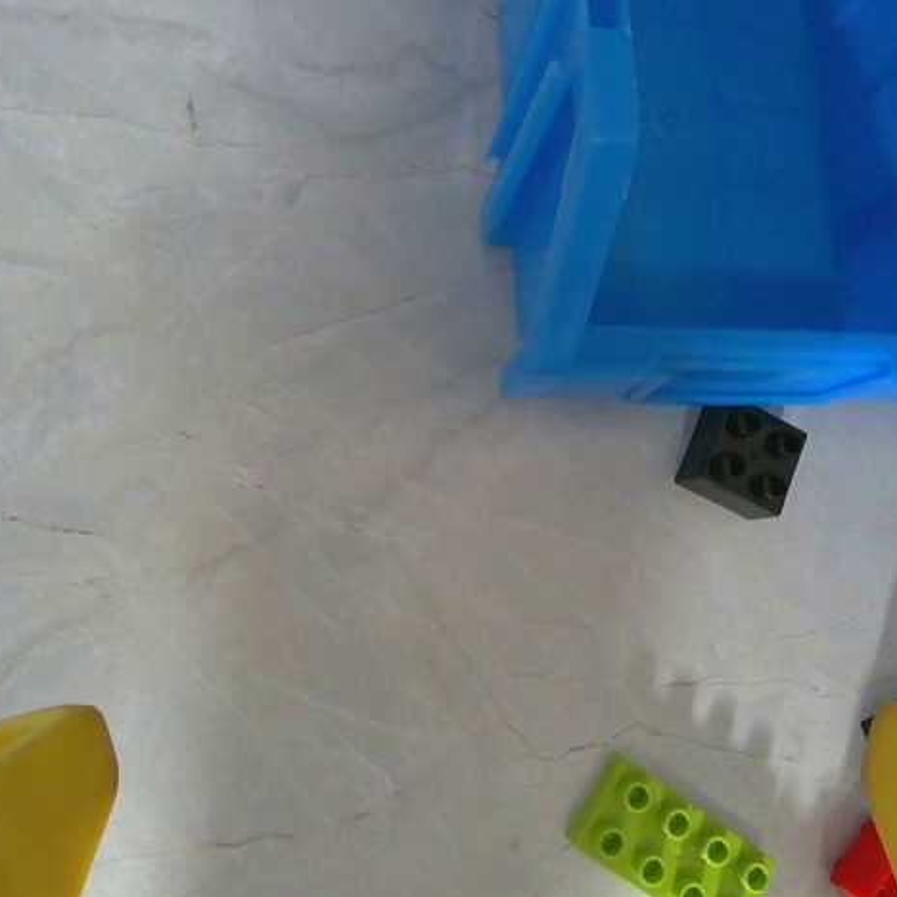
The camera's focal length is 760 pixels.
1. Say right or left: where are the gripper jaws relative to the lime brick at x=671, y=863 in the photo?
left
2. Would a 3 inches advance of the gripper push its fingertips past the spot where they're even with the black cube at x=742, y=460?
nope
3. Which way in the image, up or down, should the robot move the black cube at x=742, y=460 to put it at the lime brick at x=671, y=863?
down
